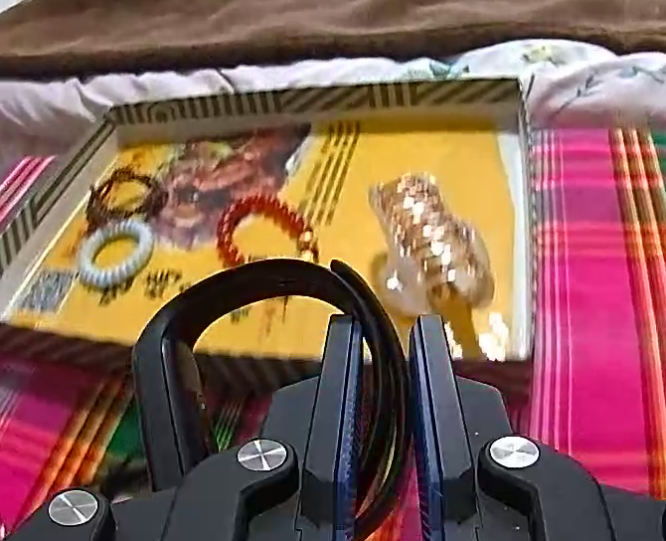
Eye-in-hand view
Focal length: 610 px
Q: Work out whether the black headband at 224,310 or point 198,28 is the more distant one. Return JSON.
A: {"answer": "point 198,28"}
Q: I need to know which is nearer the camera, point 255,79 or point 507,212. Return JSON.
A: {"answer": "point 507,212"}
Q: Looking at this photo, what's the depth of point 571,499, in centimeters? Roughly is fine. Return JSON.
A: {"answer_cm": 7}
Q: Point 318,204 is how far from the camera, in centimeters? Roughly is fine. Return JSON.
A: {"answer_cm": 38}
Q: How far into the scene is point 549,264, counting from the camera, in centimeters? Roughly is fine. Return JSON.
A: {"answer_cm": 31}
